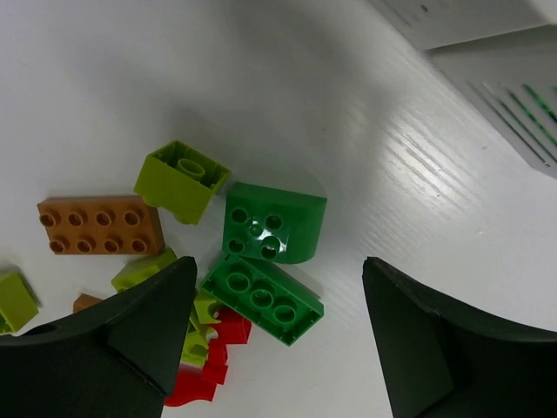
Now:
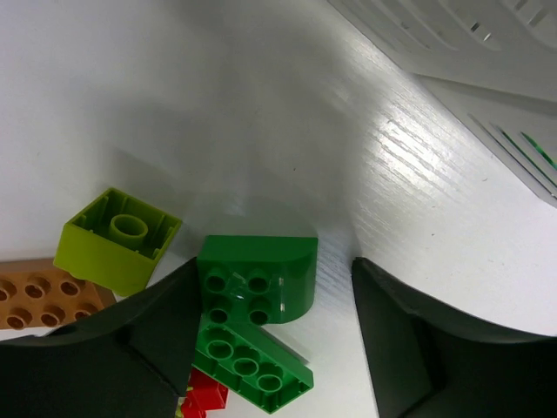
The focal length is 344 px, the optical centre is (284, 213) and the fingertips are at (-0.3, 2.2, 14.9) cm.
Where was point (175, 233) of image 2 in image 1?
[226, 177]
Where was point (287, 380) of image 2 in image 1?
[301, 312]
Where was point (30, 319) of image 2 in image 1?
[94, 245]
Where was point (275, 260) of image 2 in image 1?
[289, 205]
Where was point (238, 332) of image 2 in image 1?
[254, 265]
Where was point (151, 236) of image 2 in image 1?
[208, 176]
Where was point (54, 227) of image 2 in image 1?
[126, 170]
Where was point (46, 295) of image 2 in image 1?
[111, 224]
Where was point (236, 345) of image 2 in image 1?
[253, 279]
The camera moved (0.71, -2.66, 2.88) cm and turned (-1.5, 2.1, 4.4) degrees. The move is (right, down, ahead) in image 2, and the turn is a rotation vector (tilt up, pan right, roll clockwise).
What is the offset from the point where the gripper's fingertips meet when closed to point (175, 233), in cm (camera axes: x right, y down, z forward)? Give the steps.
In image 1: (226, 177)
Lens distortion: small
With the camera's turn undone = (226, 177) rotated by (1.5, -2.1, -4.4) degrees = (210, 173)
Parallax in y = 173 - 233 = -60 px
Pixels from centre = 173 - 213 = -40 px
Depth = (focal length * move down - pixels from centre * move ahead) / parallax = (344 * (-2.66) - (-40) * 2.88) / (-60) = (-915.04 - (-115.2)) / (-60) = -799.84 / (-60) = 13.3 cm
Right of the camera = (x - centre x) * depth / focal length = (175 - 284) * 13.3 / 344 = -4.2 cm
Down from the camera = (y - centre y) * depth / focal length = (233 - 213) * 13.3 / 344 = 0.8 cm
Offset = (right, down, depth) - fingertips = (-4.2, 0.8, 13.3) - (-0.3, 2.2, 14.9) = (-3.9, -1.4, -1.6) cm
Between the fingers? no
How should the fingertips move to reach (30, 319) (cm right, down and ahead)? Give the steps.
In image 1: (94, 245)
Lens distortion: small
With the camera's turn undone = (94, 245) rotated by (1.5, -2.1, -4.4) degrees = (81, 252)
Parallax in y = 252 - 319 = -67 px
Pixels from centre = 252 - 213 = 39 px
Depth = (focal length * move down - pixels from centre * move ahead) / parallax = (344 * (-2.66) - 39 * 2.88) / (-67) = (-915.04 - 112.32) / (-67) = -1027.36 / (-67) = 15.3 cm
Right of the camera ≈ -11.5 cm
Down from the camera ≈ 4.8 cm
Offset = (right, down, depth) - fingertips = (-11.5, 4.8, 15.3) - (-0.3, 2.2, 14.9) = (-11.2, 2.6, 0.4) cm
Between the fingers? no
